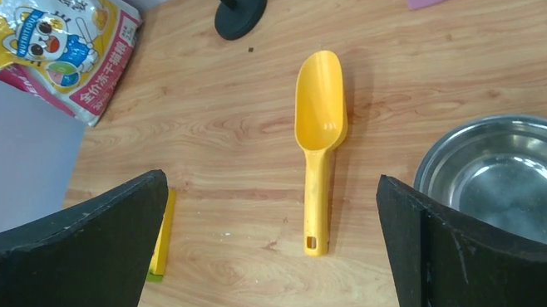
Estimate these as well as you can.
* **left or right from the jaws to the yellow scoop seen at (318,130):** right
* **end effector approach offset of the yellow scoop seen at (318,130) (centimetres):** 19
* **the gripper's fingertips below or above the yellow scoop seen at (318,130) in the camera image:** below
